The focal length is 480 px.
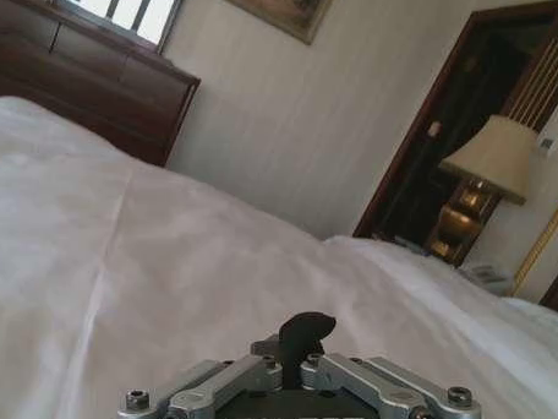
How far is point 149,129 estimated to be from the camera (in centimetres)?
266.5

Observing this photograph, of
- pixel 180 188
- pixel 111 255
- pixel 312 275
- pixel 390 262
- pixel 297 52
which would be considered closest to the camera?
pixel 111 255

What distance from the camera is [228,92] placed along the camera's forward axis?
125.29 inches

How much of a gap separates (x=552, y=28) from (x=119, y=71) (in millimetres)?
2283

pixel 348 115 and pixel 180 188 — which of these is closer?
pixel 180 188

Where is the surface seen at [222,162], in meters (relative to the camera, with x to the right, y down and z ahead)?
(-0.388, -0.316, 3.299)

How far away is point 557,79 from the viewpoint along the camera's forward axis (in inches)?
98.36

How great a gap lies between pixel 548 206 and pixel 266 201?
1794 millimetres

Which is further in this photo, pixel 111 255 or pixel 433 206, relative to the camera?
pixel 433 206

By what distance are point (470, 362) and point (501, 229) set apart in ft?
5.71

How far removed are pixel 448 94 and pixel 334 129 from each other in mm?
806

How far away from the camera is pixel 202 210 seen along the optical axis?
38.83 inches

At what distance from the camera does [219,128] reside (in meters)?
3.23

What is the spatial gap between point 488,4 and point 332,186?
156.3cm

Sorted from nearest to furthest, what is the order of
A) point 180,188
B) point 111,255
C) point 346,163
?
point 111,255
point 180,188
point 346,163

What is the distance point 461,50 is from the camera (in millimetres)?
3359

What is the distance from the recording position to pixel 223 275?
705 millimetres

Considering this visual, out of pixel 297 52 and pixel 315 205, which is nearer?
pixel 297 52

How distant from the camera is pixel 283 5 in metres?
3.11

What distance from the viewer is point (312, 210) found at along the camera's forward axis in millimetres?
3573

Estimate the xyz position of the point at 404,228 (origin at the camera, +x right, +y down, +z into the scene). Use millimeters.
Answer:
(923, 144, 3612)

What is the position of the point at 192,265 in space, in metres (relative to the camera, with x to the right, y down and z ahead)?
(-0.123, 0.080, 0.680)

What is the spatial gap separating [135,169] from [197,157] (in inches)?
88.26
